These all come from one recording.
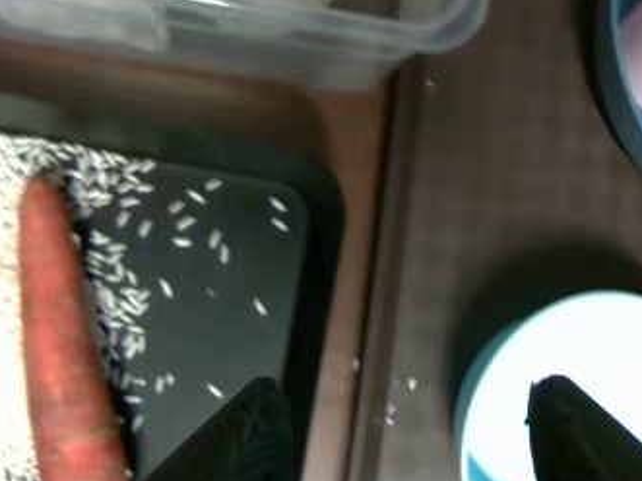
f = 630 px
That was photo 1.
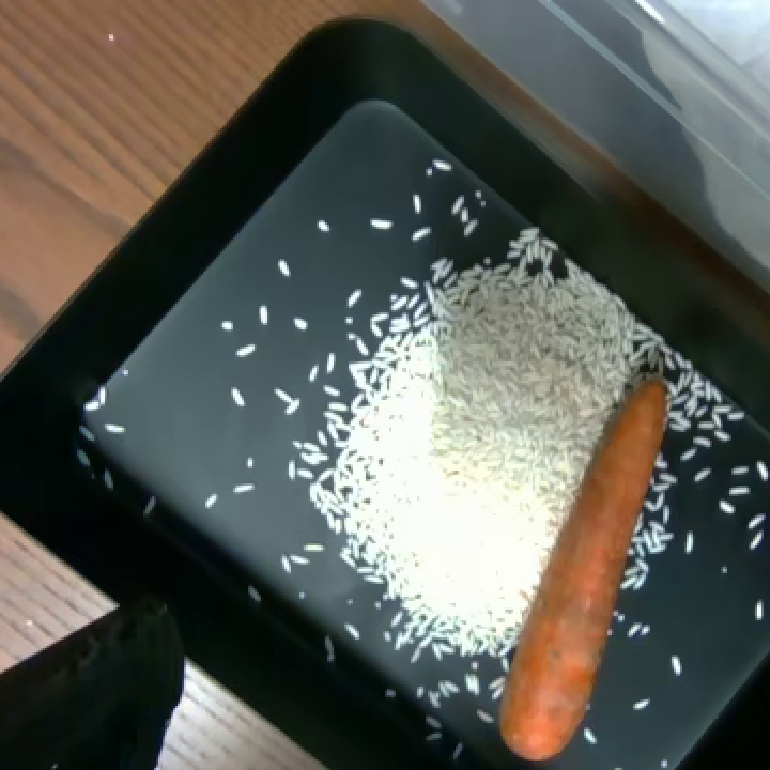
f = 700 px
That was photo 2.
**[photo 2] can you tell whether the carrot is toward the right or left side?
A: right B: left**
A

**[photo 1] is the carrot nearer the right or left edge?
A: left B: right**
A

